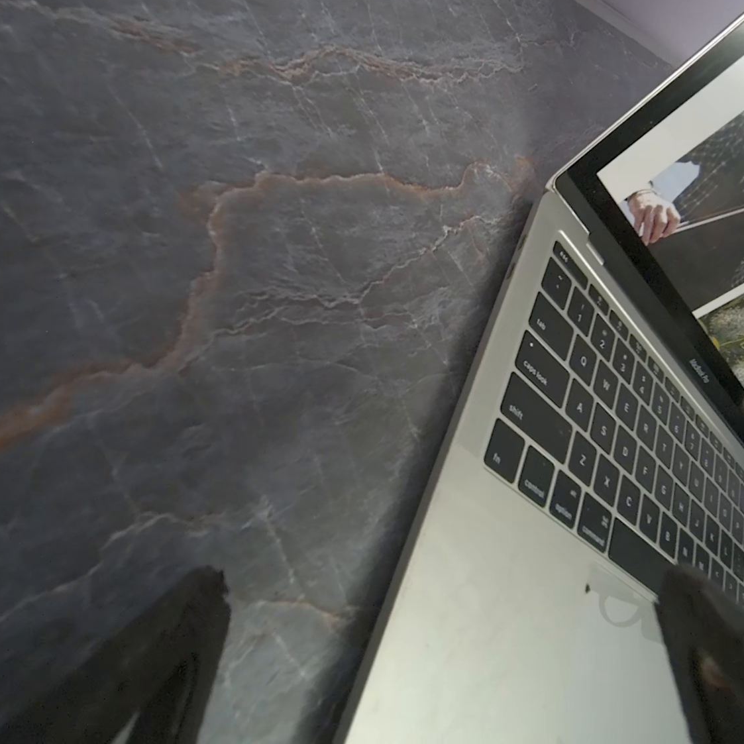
To be in line with the laptop, the fingertips should slide eighty-four millimetres right.
The laptop sits two hundred six millimetres from the camera.
